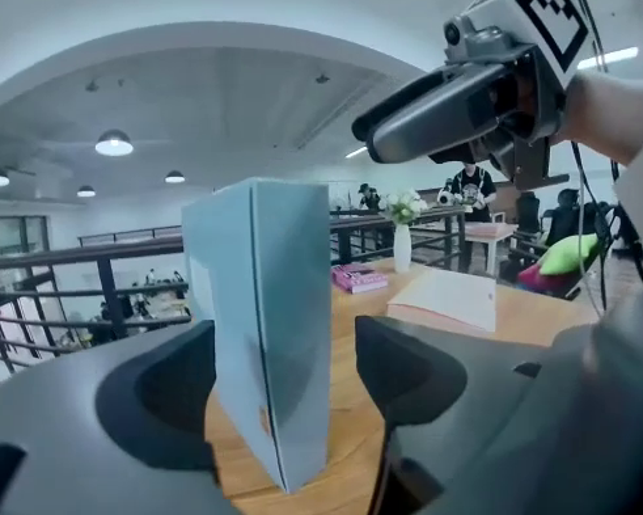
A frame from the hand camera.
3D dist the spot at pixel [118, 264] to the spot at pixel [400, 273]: 772.6 centimeters
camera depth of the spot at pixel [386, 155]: 9.7 centimeters
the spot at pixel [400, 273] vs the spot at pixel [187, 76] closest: the spot at pixel [400, 273]
